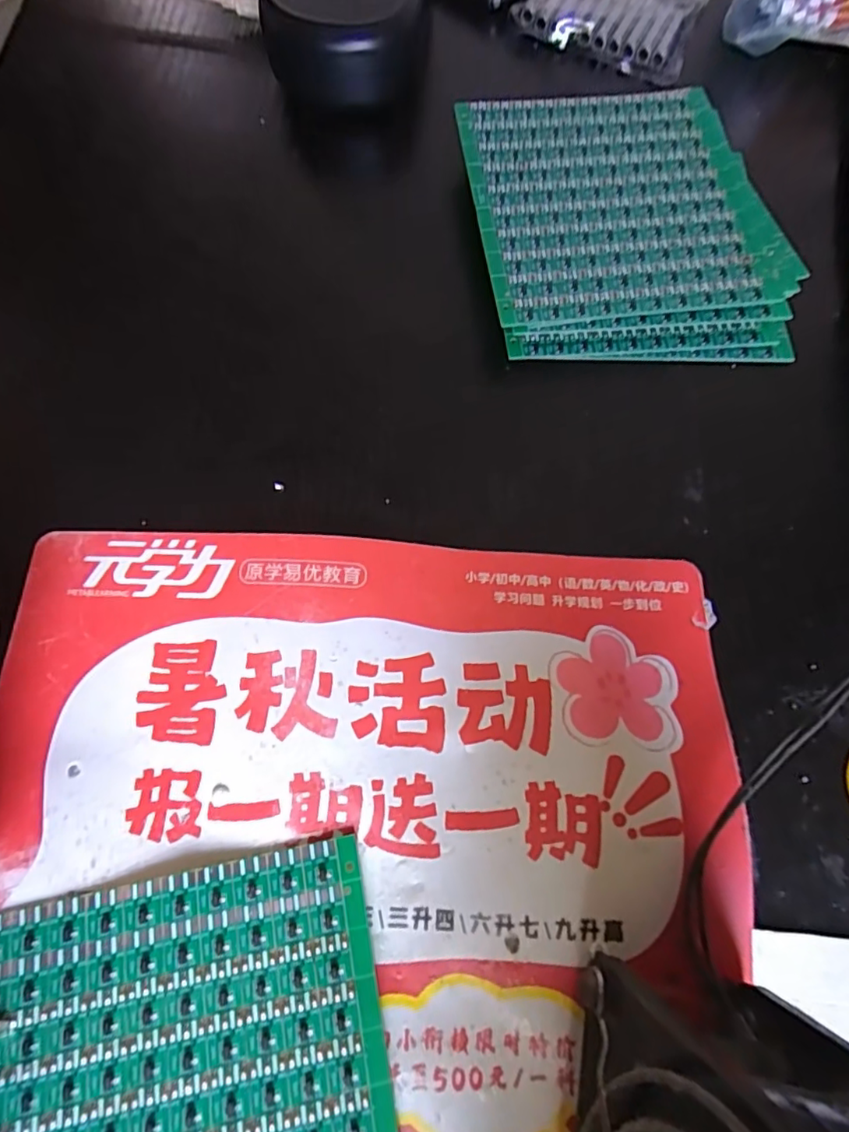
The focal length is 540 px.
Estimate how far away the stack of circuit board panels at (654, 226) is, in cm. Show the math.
Endpoints: (486, 268), (808, 270)
True size ~ 11.2 cm
Apparent size = sqrt((808 - 486)**2 + (270 - 268)**2) = 322 px
Distance = focal length * true size / apparent size = 540 * 11.2 / 322 = 18.8 cm
